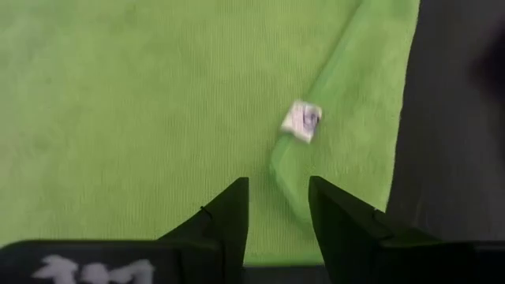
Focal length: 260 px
Input: move needed by the fingertips to reach the small white tag, gripper frame
Reply in plain English.
Output: 0.8 inches to the right, 0.6 inches up and 2.3 inches forward, relative to the hand.
Input: In this wrist-cam shot, is the green cloth at <151, 85> on the left or the right side of the fingers? Reply in plain English.
Output: Confirmed: left.
Input: How far is the green cloth at <151, 85> from me, looking through this camera? Reply in plain English.
Output: Close to 6.0 inches.
Input: Up or down in my own frame, to aim at the green cloth at <151, 85>? Reply in plain English.
Output: Shift up, then it points at the green cloth at <151, 85>.
